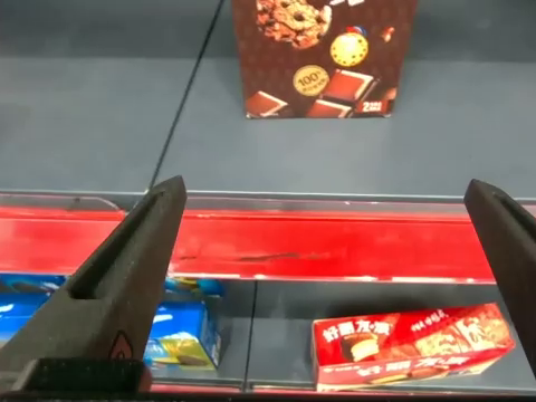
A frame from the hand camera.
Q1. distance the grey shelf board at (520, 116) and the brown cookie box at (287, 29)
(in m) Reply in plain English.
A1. As the crow flies, the grey shelf board at (520, 116) to the brown cookie box at (287, 29) is 0.157 m.

